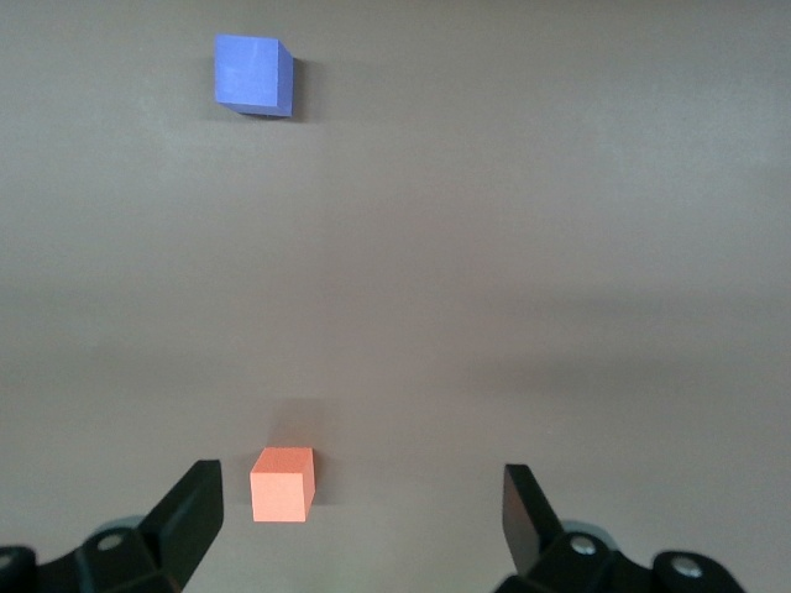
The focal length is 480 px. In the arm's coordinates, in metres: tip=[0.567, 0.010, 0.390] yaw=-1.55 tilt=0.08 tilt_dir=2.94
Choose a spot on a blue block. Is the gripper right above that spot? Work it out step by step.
Blue block: at (253, 67)
Where the gripper would land: (391, 286)
Error right in the image: about -0.124 m
Error up in the image: about 0.221 m
Image right, in the arm's axes = (cos(yaw), sin(yaw)) = (cos(-1.55), sin(-1.55)) = (0.021, -1.000)
Image up, in the arm's axes = (-sin(yaw), cos(yaw)) = (1.000, 0.021)
Move = error right * image right + error up * image up = -0.124 * (0.021, -1.000) + 0.221 * (1.000, 0.021) = (0.218, 0.129) m
Target = tip + move = (0.567, 0.010) + (0.218, 0.129) = (0.785, 0.139) m
Distance to move = sqrt(0.218^2 + 0.129^2) = 0.253 m
Lined up (within 0.02 m)? 0.253 >= 0.02, so no
